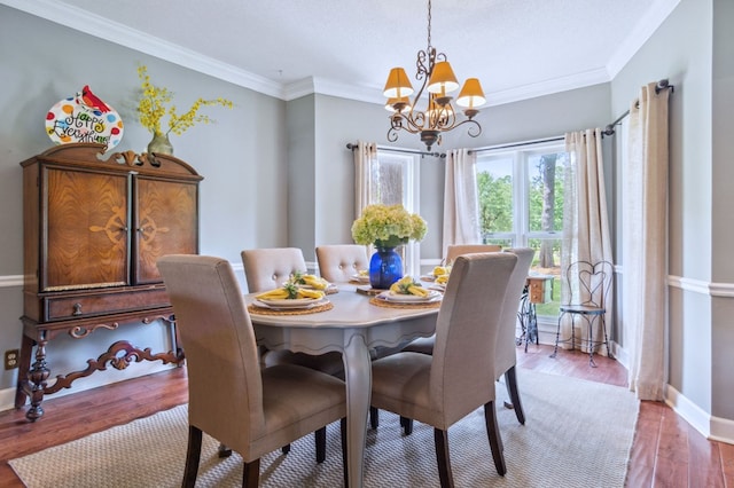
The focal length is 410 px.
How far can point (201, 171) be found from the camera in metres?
3.68

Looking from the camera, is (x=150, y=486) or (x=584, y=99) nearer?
(x=150, y=486)

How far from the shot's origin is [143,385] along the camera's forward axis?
3059 mm

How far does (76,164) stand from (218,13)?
1.41 metres

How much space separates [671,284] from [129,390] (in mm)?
3764

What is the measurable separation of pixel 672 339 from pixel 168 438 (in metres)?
3.12

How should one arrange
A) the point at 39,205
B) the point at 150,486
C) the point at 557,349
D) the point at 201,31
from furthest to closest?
the point at 557,349 → the point at 201,31 → the point at 39,205 → the point at 150,486

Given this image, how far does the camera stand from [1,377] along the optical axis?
2619 millimetres

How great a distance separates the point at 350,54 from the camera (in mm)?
3584

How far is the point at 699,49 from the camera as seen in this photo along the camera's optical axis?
2.40m

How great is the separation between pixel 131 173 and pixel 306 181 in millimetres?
1729

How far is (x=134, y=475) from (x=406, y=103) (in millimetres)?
2360

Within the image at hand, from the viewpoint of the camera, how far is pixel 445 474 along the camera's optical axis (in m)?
1.62

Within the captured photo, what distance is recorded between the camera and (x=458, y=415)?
1.69 metres

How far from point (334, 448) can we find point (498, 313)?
3.64ft

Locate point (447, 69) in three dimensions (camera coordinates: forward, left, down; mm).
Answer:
(2318, -453, -979)

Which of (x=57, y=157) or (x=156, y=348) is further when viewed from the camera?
(x=156, y=348)

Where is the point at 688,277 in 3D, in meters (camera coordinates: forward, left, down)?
(2.49, -1.94, 0.20)

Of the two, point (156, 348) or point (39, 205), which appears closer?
point (39, 205)

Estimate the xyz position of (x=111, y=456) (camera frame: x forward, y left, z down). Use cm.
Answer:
(206, 127, 106)

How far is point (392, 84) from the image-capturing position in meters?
2.46

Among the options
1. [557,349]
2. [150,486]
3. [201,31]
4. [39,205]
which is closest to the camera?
[150,486]

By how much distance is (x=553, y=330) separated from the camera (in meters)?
4.25
